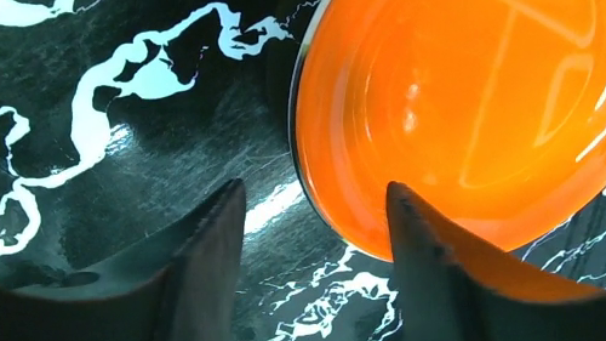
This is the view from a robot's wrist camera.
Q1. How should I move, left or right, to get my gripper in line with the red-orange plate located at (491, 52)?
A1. Should be right.

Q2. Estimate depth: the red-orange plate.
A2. 16.5 cm, roughly.

